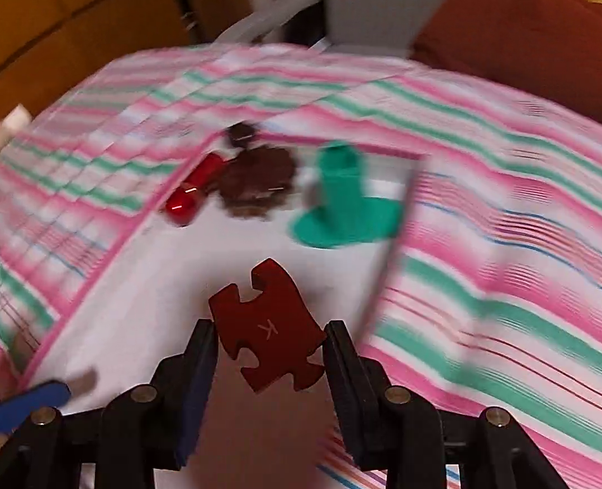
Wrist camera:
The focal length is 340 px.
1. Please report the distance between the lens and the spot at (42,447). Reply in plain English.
It's roughly 2.0 in from the lens.
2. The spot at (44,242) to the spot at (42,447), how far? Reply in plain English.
It comes to 13.2 in.
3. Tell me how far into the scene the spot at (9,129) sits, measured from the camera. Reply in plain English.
It's 21.6 in away.
